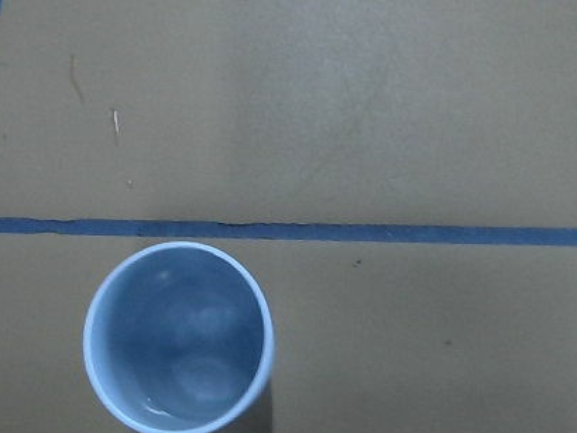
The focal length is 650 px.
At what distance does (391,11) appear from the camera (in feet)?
1.346

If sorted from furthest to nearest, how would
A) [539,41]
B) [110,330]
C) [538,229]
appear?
[539,41] → [538,229] → [110,330]

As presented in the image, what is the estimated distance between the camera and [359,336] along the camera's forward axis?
1.184 feet

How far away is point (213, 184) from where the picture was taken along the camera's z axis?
388 mm

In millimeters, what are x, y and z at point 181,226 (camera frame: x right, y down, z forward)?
(-63, 6, 382)

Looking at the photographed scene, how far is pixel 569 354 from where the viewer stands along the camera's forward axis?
13.93 inches

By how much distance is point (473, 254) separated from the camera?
1.213ft

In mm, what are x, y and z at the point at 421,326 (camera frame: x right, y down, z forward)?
(73, 61, 361)

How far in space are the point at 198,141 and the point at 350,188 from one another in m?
0.096

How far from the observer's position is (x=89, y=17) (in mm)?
421

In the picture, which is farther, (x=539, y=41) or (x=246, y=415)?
(x=539, y=41)

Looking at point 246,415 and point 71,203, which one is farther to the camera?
point 71,203

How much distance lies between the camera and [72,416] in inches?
14.05

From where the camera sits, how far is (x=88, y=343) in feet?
0.859

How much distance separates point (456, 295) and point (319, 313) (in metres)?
0.076

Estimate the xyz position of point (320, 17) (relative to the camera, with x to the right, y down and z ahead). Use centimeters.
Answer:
(2.0, -12.3, 41.2)

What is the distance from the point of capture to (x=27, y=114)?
0.406m

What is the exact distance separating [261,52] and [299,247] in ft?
0.412

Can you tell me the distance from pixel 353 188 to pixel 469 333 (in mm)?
103

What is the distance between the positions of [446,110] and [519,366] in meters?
0.150

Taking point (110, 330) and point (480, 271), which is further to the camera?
point (480, 271)

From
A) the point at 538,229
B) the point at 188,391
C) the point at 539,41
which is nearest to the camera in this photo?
the point at 188,391

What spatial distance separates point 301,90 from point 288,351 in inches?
6.17
